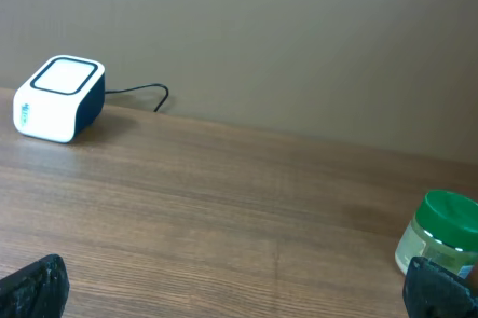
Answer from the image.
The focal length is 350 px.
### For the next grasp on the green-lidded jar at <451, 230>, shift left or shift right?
right

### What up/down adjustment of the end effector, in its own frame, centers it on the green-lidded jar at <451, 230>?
down 13.1 cm

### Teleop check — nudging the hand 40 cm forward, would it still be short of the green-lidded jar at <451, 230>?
no

